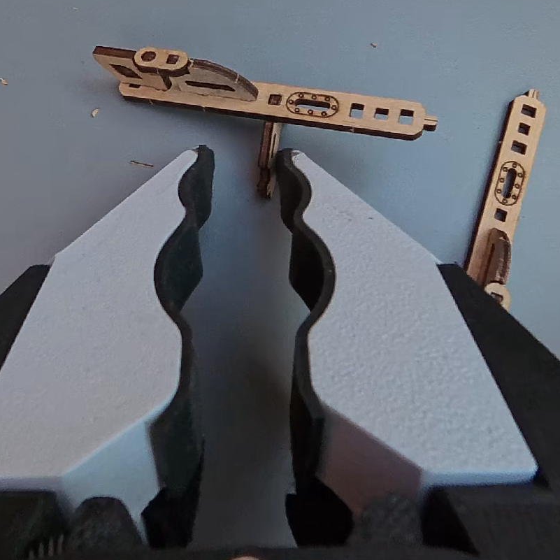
For this image, determine the depth of the surface at <75, 103>.

About 15 cm

Seen from the camera, which is farther off, the surface at <440, 294> or the surface at <527, 286>?

The surface at <527, 286>

Need depth of the surface at <84, 477> from the camera.

About 7 cm

Checking: how far is the surface at <278, 535> from my camera right now?

About 15 cm

Please report the distance between the lens and the surface at <189, 345>.

About 8 cm

How much distance separates the camera from the surface at <298, 192>?

About 12 cm

If you stretched a string from the surface at <278, 535> straight to the surface at <440, 294>, how long would it be?

About 8 cm

